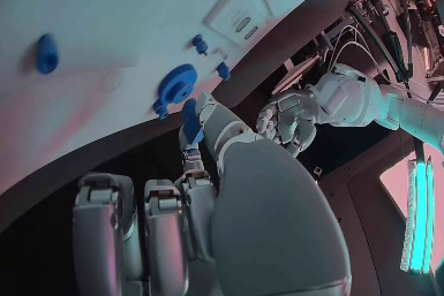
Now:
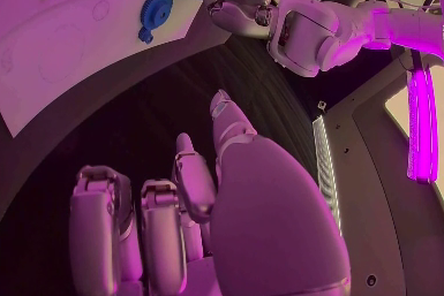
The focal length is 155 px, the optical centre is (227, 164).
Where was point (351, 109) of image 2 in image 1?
[346, 179]
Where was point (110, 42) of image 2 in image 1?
[119, 113]
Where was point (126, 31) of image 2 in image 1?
[139, 103]
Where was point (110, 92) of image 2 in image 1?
[112, 153]
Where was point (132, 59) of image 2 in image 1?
[141, 124]
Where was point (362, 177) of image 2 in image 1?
[353, 249]
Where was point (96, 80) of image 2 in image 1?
[98, 143]
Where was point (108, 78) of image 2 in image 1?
[113, 141]
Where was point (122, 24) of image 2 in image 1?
[136, 97]
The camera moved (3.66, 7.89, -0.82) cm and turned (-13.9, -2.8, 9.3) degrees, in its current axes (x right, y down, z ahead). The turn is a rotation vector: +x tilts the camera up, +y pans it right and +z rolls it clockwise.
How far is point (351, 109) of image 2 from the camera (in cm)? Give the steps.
In image 1: (346, 179)
Lens distortion: too large to triangulate
Depth ~ 207.9 cm
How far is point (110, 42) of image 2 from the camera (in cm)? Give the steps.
In image 1: (119, 113)
Lens distortion: too large to triangulate
Depth ~ 16.6 cm
